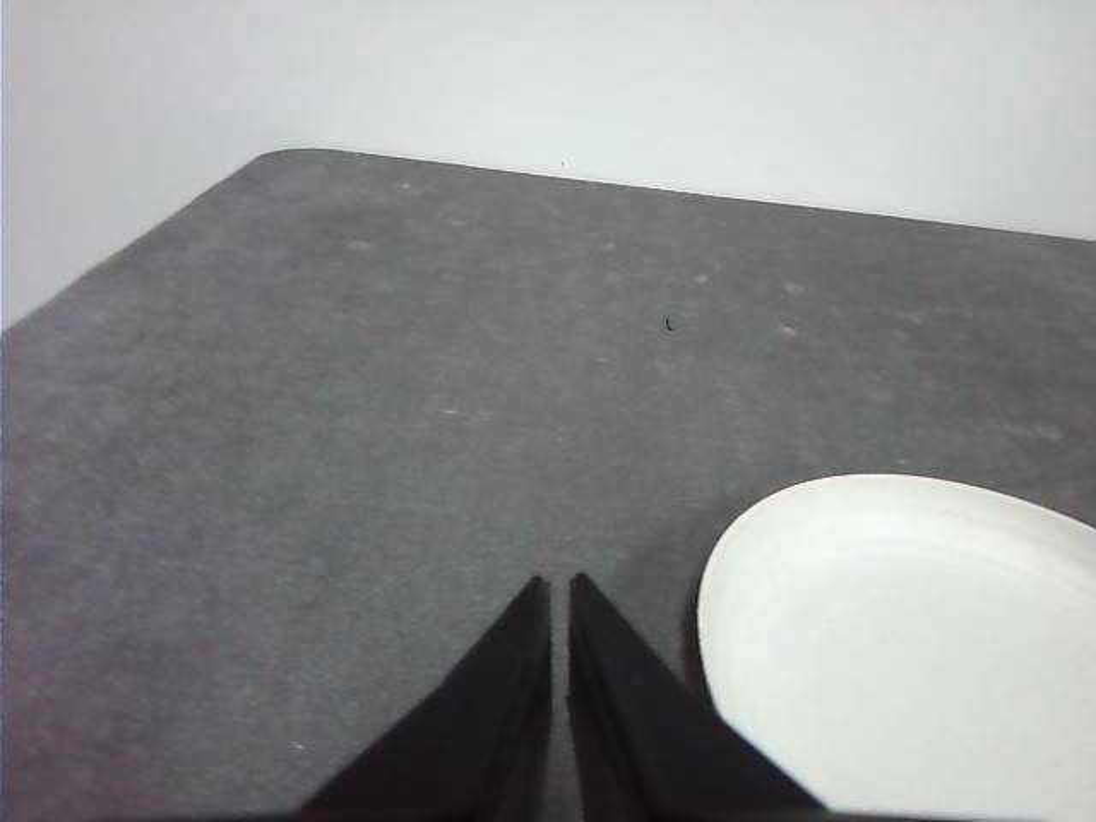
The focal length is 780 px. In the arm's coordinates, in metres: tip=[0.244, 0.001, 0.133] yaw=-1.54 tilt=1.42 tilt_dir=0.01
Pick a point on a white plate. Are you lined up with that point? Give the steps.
White plate: at (908, 644)
Spot straight below the gripper: below the picture
Offset right in the picture ≈ 0.138 m
Offset up in the picture ≈ 0.114 m
Picture right, in the arm's axes = (cos(yaw), sin(yaw)) = (cos(-1.54), sin(-1.54)) = (0.031, -1.000)
Picture up, in the arm's axes = (-sin(yaw), cos(yaw)) = (1.000, 0.031)
Move = offset right · picture right + offset up · picture up = 0.138 · (0.031, -1.000) + 0.114 · (1.000, 0.031) = (0.118, -0.134) m
New position = tip + move = (0.244, 0.001) + (0.118, -0.134) = (0.362, -0.133) m
Distance to move = √(0.118² + (-0.134)²) = 0.179 m
Lined up (within 0.02 m)? 0.179 ≥ 0.02, so no
